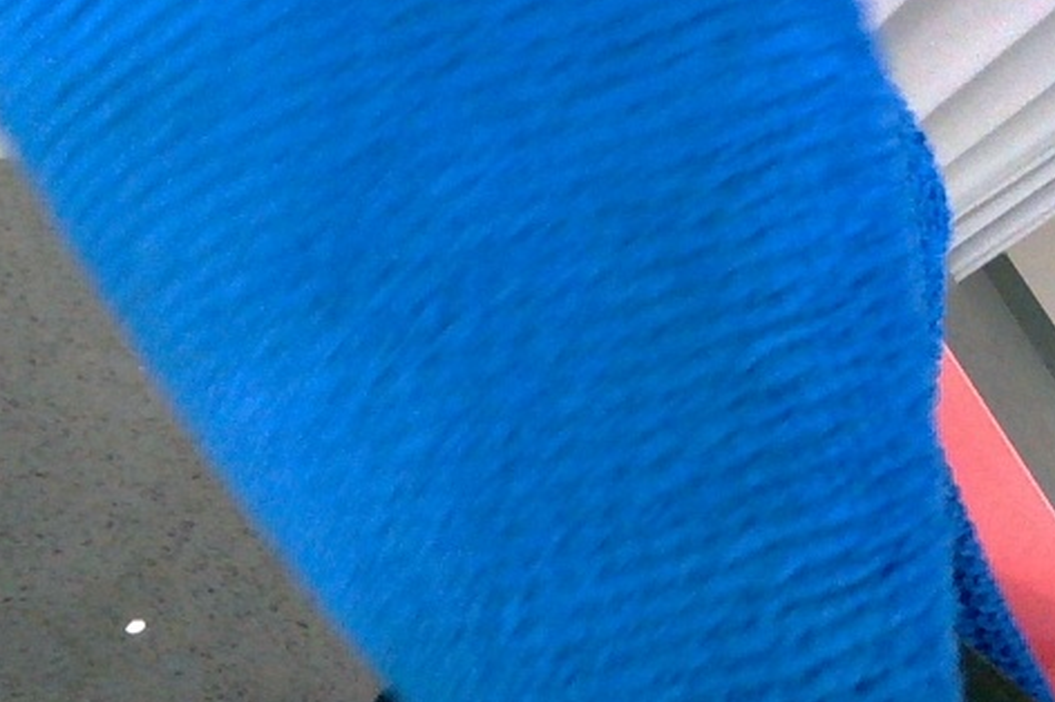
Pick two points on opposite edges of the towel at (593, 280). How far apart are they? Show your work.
True size ≈ 5.7 cm
Edges: (245, 504), (894, 87)
Size in pixels = √((894 − 245)² + (504 − 87)²) = 771 px
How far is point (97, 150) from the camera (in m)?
0.063
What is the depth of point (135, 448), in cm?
38.7
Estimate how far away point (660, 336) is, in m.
0.060
